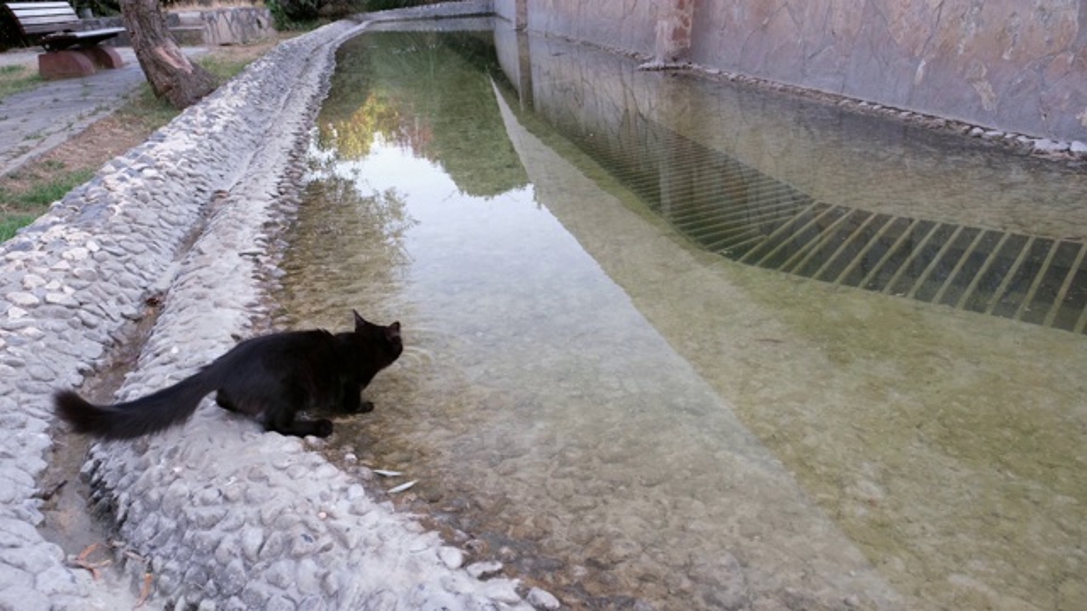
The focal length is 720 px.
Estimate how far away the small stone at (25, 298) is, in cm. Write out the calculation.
Endpoints: (6, 298), (39, 298)
Physical size ≈ 17.4 cm
Size in the image = 39 − 6 = 33 px
Depth = focal length × physical size / size in the image = 720 × 17.4 / 33 = 379.6 cm
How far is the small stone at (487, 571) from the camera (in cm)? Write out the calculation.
Endpoints: (467, 570), (503, 569)
Physical size ≈ 11.6 cm
Size in the image = √((503 − 467)² + (570 − 569)²) = 36 px
Depth = focal length × physical size / size in the image = 720 × 11.6 / 36 = 232.0 cm
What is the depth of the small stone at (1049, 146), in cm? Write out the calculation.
Endpoints: (1033, 143), (1069, 148)
Physical size ≈ 32.6 cm
Size in the image = √((1069 − 1033)² + (148 − 143)²) = 36 px
Depth = focal length × physical size / size in the image = 720 × 32.6 / 36 = 652.0 cm
